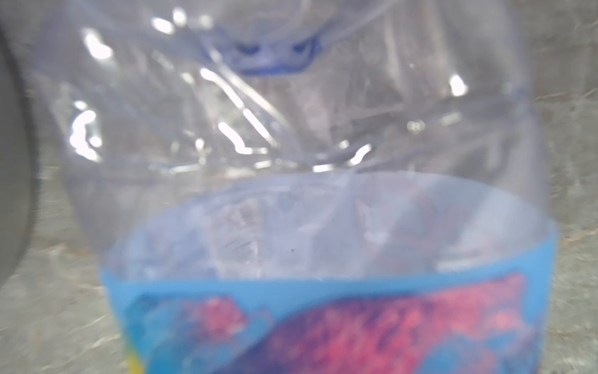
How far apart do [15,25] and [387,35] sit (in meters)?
0.171

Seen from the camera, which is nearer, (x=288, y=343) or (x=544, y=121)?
(x=544, y=121)

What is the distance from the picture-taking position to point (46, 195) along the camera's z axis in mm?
170

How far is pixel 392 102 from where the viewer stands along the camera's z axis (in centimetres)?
11.4

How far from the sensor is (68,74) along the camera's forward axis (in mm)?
152

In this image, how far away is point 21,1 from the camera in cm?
15.2

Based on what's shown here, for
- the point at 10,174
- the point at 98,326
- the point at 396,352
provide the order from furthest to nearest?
the point at 98,326 > the point at 10,174 > the point at 396,352

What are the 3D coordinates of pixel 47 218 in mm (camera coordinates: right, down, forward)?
(-131, 16, 173)

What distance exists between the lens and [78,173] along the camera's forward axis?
0.528 feet

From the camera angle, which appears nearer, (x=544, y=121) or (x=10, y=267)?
(x=544, y=121)

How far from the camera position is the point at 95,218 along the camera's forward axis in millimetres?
165

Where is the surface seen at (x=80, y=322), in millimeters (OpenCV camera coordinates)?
(-121, 71, 182)

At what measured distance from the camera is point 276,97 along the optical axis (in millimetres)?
124

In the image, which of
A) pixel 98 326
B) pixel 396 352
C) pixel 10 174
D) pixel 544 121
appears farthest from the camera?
pixel 98 326

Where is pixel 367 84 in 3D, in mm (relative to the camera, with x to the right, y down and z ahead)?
(29, -39, 114)

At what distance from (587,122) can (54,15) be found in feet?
0.770

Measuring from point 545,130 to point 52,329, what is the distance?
0.273 meters

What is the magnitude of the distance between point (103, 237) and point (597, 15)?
24.0 cm

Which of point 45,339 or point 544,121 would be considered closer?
point 544,121

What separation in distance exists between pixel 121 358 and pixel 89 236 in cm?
6.9

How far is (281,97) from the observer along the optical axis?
123 millimetres

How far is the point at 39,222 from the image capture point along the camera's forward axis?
175 mm

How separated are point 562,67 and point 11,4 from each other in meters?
0.241
